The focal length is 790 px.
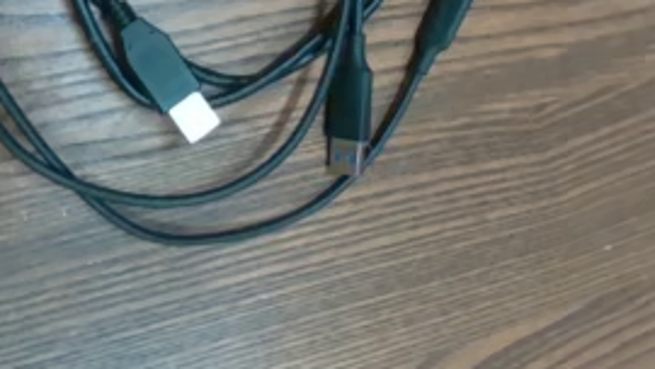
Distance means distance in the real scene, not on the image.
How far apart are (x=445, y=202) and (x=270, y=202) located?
73 mm

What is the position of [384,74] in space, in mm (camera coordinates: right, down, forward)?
(20, -40, 298)

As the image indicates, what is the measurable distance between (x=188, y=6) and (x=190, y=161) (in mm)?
52

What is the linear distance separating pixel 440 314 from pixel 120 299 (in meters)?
0.13

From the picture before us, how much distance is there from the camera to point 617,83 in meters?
0.34

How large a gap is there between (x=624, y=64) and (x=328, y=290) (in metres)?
0.15

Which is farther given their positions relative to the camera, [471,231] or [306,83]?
[471,231]

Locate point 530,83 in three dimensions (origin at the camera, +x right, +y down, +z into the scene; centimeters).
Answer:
(7.9, -3.9, 32.4)

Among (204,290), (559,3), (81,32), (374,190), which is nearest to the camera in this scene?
(81,32)

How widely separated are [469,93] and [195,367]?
0.15 m

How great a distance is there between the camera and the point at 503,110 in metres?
0.32

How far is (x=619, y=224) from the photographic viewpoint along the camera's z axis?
1.163 ft

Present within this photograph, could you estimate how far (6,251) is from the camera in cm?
25.2

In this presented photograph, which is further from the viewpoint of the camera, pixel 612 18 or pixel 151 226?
pixel 612 18

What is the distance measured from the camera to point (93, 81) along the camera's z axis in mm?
256

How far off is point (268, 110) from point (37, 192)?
0.08m

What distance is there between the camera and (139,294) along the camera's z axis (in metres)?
0.27

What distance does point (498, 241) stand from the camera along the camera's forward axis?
0.33 meters

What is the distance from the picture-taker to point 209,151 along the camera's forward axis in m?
0.28

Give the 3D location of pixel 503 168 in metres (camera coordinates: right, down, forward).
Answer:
(0.070, -0.006, 0.326)

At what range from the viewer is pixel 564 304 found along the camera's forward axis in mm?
349

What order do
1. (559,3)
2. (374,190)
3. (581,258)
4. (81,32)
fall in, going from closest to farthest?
(81,32), (374,190), (559,3), (581,258)

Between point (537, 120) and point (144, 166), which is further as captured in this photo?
point (537, 120)
